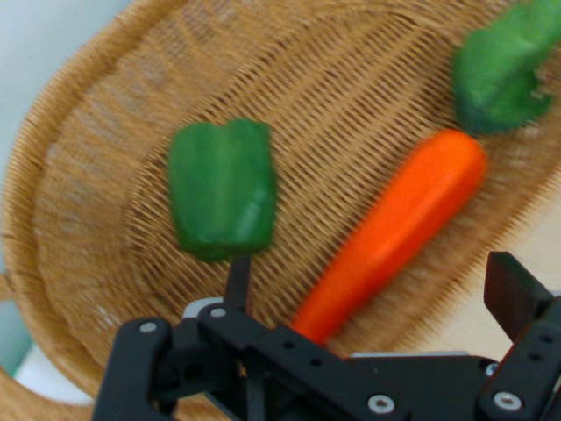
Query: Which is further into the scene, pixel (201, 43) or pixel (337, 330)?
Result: Pixel (201, 43).
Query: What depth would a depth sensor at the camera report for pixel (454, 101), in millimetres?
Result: 334 mm.
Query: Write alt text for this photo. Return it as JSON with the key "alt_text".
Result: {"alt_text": "A black gripper over a wicker basket holding a long orange carrot-like item and green peppers."}
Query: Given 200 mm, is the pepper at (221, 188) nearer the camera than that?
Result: Nope.
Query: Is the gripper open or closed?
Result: It is open
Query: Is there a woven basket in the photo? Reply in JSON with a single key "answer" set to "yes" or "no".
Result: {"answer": "yes"}
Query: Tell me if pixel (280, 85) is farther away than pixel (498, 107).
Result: Yep.
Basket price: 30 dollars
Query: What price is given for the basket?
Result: 30 dollars
